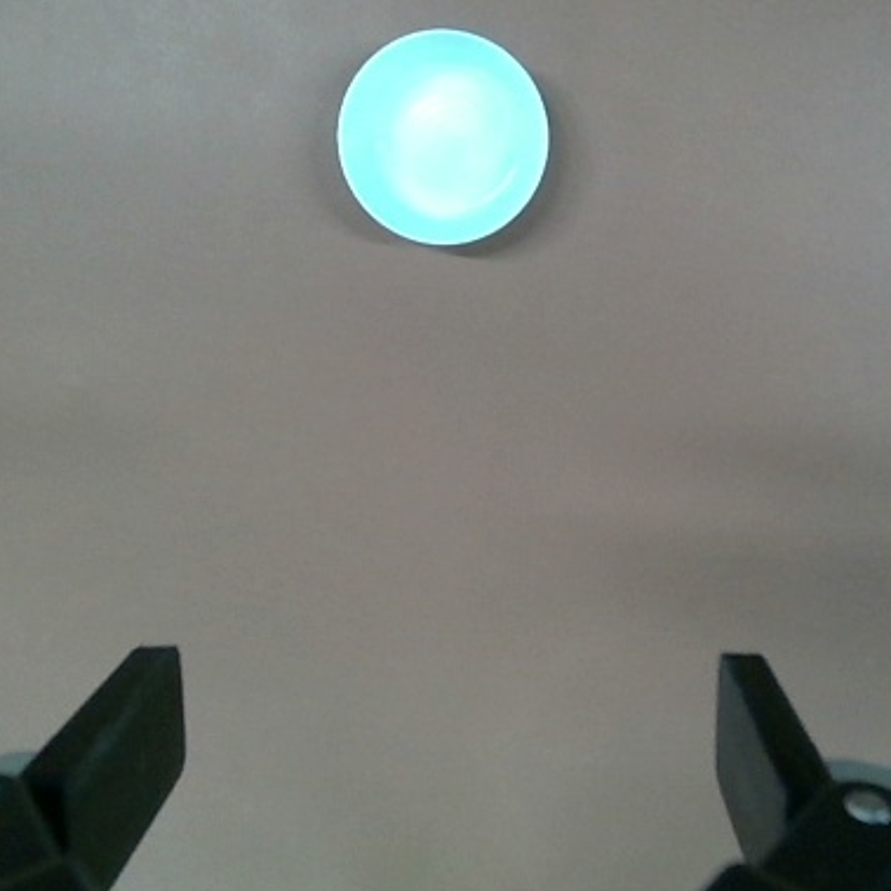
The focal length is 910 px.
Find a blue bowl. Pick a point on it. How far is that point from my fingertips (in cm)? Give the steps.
Where the fingertips would meet: at (458, 673), depth ≈ 16.4 cm
Blue bowl: at (443, 114), depth ≈ 54.7 cm
Ahead = object depth - fingertip depth = 54.7 - 16.4 = 38.3 cm
Right of the fingertips ≈ -3.4 cm
Down from the fingertips ≈ -19.7 cm
Straight-line distance = √(ahead² + right² + down²) = √(38.3² + (-3.4)² + (-19.7)²) = 43.2 cm
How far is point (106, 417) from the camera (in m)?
0.581
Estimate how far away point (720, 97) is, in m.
0.548
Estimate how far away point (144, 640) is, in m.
0.602
